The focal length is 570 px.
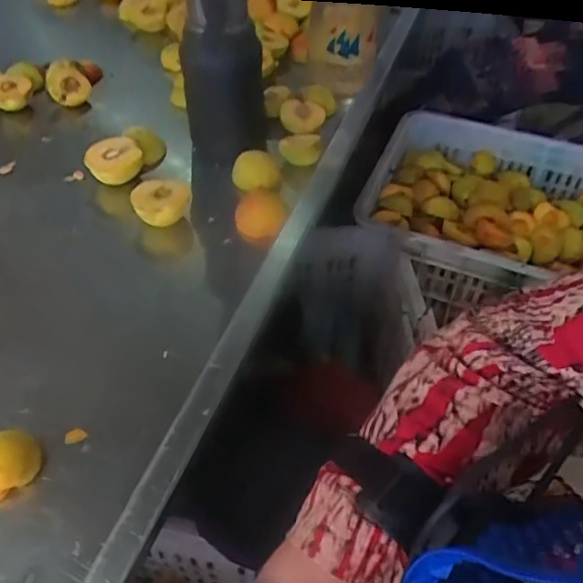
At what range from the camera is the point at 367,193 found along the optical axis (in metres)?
0.842

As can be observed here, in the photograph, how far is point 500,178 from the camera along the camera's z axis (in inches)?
32.02

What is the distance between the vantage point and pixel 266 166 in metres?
0.637

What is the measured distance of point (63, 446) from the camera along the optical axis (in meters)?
0.473

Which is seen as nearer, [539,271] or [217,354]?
[217,354]

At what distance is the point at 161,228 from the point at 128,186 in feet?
0.329

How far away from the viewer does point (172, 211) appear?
613 mm

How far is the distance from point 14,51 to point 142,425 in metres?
1.077

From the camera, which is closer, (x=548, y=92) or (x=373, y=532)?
(x=373, y=532)

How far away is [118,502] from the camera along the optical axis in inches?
17.64

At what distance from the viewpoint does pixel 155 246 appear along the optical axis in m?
0.648

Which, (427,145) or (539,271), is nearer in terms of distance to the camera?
(539,271)

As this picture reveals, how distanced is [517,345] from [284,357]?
566 millimetres

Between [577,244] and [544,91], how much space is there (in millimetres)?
206

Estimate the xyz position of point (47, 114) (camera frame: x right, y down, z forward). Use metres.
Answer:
(-0.341, -0.248, 0.798)

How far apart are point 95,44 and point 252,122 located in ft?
1.766

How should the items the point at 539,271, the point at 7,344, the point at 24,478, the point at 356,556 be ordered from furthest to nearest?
the point at 539,271, the point at 7,344, the point at 24,478, the point at 356,556

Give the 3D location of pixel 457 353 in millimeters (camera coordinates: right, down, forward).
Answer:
(90, 34, 310)

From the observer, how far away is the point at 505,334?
0.298m

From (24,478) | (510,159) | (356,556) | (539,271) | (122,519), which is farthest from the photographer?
(510,159)

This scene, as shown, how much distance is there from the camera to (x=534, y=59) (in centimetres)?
64.1

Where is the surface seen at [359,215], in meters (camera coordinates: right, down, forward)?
(0.093, -0.105, 0.783)

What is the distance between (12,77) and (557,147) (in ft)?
2.501
